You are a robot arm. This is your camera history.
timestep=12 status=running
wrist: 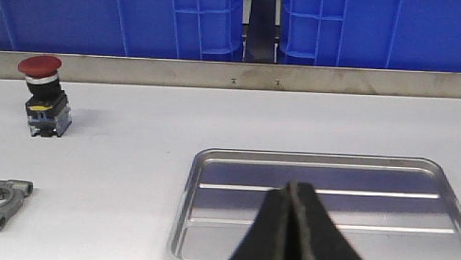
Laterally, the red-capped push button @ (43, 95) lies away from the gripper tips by 9 inches left.
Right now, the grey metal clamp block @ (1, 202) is 14 inches from the gripper tips.
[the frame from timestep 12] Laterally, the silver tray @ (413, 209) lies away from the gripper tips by 4 inches right.
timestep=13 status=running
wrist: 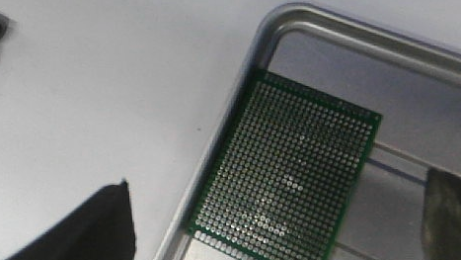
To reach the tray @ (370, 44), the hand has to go right.
